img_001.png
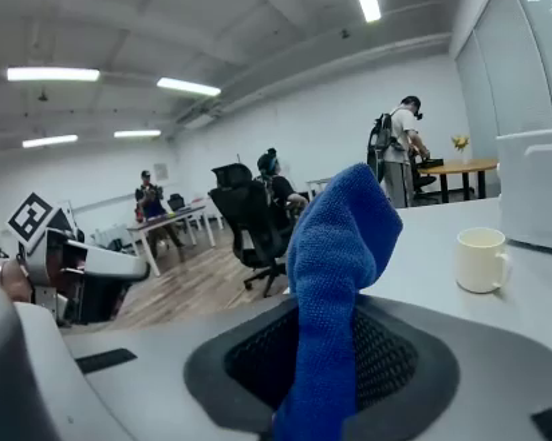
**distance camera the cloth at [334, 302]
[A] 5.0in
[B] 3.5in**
[B] 3.5in

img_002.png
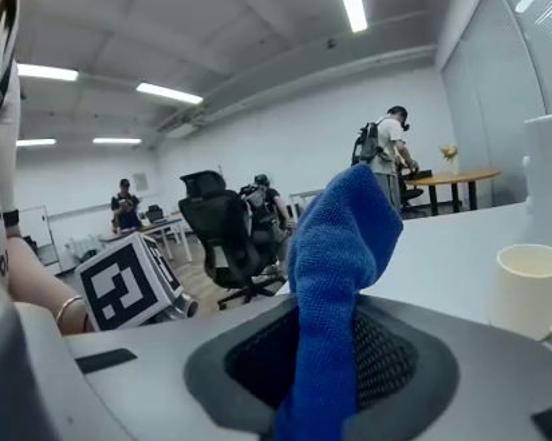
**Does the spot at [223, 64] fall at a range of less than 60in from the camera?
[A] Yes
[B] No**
[B] No

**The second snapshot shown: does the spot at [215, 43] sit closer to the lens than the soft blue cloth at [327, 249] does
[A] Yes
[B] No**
[B] No

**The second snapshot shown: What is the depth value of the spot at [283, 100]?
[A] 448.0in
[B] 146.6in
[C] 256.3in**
[B] 146.6in

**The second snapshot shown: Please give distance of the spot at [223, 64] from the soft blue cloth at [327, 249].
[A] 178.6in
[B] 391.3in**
[A] 178.6in

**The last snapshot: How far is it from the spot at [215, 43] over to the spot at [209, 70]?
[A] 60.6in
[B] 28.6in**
[B] 28.6in

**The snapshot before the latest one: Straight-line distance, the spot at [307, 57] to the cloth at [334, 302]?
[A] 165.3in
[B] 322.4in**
[A] 165.3in

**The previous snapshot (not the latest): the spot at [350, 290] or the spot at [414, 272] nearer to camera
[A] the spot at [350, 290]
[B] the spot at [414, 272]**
[A] the spot at [350, 290]

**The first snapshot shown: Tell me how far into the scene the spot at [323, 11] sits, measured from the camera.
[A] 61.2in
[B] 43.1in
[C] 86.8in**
[C] 86.8in

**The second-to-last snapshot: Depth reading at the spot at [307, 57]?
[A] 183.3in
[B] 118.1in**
[B] 118.1in

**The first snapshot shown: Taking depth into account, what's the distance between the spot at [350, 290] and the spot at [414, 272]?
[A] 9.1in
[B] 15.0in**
[B] 15.0in

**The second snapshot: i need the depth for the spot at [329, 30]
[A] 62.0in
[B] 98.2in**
[B] 98.2in

